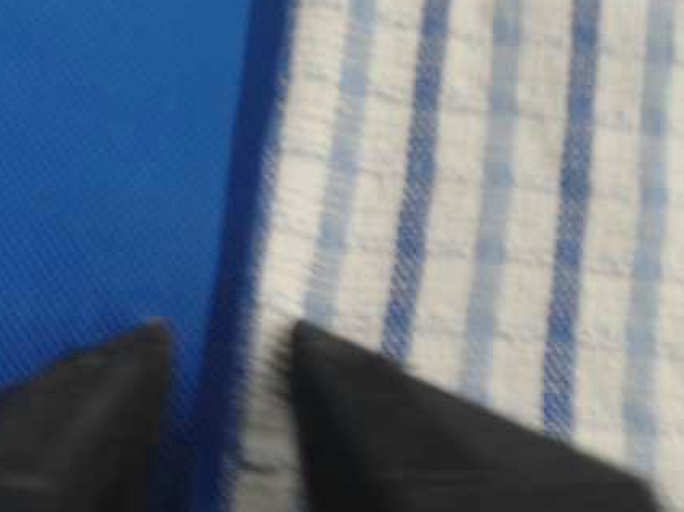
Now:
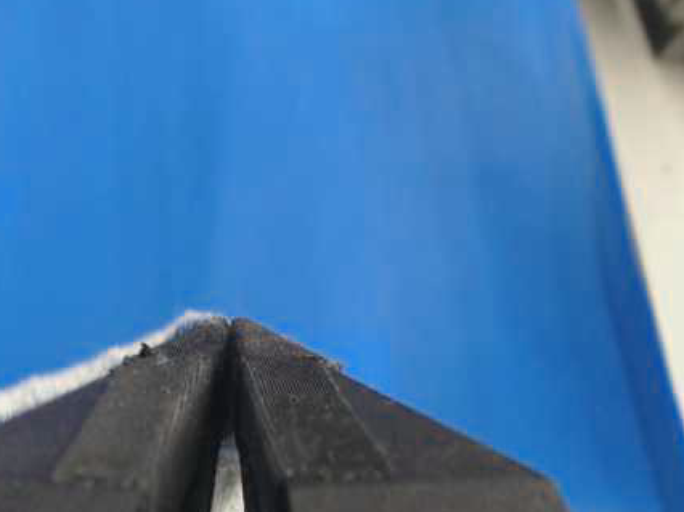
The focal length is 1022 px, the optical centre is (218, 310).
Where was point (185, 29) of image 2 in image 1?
out of view
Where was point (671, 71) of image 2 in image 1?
out of view
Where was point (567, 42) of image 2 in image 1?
out of view
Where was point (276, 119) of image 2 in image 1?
out of view
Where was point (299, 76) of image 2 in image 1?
out of view
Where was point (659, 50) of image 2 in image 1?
out of view
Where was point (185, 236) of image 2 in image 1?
out of view
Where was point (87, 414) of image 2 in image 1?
on the gripper
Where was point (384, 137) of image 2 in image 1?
out of view
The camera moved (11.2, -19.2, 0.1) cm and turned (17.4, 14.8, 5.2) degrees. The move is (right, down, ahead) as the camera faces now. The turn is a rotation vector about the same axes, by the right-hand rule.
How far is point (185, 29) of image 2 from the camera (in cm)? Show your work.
In image 1: out of view, so can't triangulate
Depth ≈ 39.8 cm
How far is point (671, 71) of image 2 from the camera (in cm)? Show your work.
In image 1: out of view, so can't triangulate
Depth ≈ 173.9 cm
